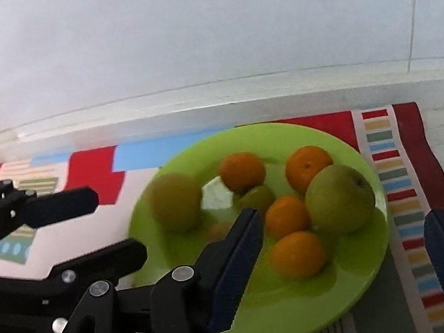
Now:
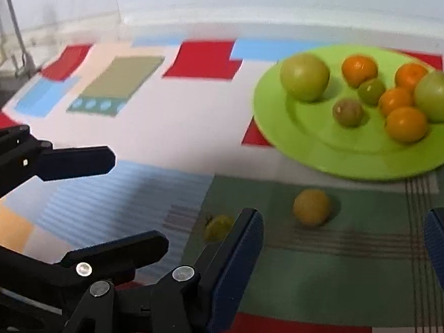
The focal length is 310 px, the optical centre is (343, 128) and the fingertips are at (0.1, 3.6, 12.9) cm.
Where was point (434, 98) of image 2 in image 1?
[331, 210]
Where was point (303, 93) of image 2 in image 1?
[174, 225]
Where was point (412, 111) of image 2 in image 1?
[305, 238]
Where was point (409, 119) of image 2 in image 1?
[301, 251]
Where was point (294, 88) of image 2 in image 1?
[164, 221]
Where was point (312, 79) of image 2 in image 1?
[180, 208]
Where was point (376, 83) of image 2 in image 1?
[262, 191]
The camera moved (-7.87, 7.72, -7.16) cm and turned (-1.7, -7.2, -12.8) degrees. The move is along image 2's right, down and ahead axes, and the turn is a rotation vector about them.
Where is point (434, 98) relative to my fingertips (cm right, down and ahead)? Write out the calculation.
Same point in image 1: (331, 210)
Lens distortion: small
Corrected for the turn = (331, 210) rotated by (1.7, 7.2, 12.8) degrees = (353, 200)
Parallax in y = 200 - 98 = 102 px
Pixels from centre = 200 - 128 = 72 px
Depth = (focal length × move down - pixels from centre × move ahead) / parallax = (310 × 7.72 - 72 × (-7.16)) / 102 = (2393.2 - (-515.52)) / 102 = 2908.72 / 102 = 28.5 cm
Right of the camera ≈ 8.6 cm
Down from the camera ≈ -2.9 cm
Offset = (right, down, depth) - fingertips = (8.6, -2.9, 28.5) - (0.1, 3.6, 12.9) = (8.5, -6.5, 15.6) cm
Between the fingers? no
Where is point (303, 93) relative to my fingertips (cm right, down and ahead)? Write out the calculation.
Same point in image 1: (174, 225)
Lens distortion: too large to triangulate
Depth ≈ 29.9 cm
Right of the camera = (x - centre x) × depth / focal length = (303 - 343) × 29.9 / 310 = -3.9 cm
Down from the camera = (y - centre y) × depth / focal length = (93 - 128) × 29.9 / 310 = -3.4 cm
Offset = (right, down, depth) - fingertips = (-3.9, -3.4, 29.9) - (0.1, 3.6, 12.9) = (-4.0, -7.0, 17.0) cm
Between the fingers? no
